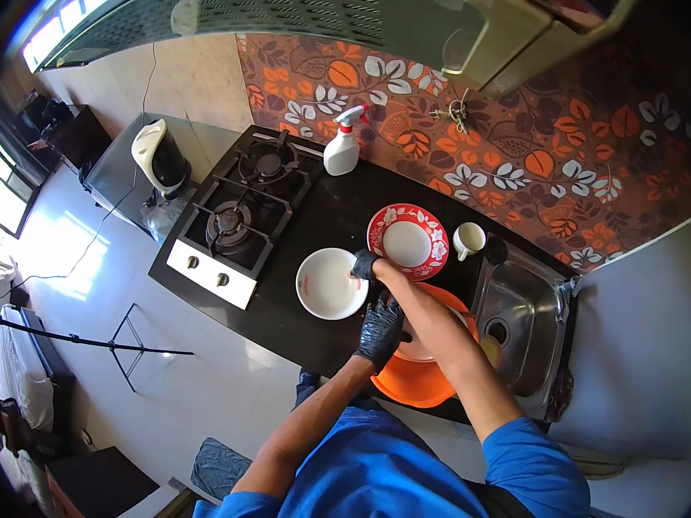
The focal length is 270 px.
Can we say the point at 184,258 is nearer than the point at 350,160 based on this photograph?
Yes

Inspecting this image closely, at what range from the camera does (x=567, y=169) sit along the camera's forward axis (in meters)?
0.46

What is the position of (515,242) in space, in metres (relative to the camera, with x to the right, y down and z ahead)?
(0.572, -0.060, 0.765)

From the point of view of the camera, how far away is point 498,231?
78.1cm

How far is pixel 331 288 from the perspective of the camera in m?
0.61

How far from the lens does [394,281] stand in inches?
18.42

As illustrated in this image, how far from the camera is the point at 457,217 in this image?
826 millimetres

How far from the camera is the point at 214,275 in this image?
0.65m

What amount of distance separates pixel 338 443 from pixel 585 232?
870 millimetres

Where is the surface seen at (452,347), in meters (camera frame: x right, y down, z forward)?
(0.152, 0.126, 0.343)

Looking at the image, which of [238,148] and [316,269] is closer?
[316,269]

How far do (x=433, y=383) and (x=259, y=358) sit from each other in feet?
3.61

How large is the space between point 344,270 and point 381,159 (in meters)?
0.38

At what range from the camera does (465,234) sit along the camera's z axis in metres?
0.66

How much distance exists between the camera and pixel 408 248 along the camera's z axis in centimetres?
67.5

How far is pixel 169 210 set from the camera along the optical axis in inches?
51.60

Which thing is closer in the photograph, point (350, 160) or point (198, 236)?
point (198, 236)

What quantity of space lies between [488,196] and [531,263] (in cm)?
25.5

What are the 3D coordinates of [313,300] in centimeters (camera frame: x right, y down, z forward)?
(-7.3, 9.6, 60.8)

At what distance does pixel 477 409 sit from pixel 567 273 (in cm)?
85.0

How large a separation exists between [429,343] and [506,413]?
6.80 inches
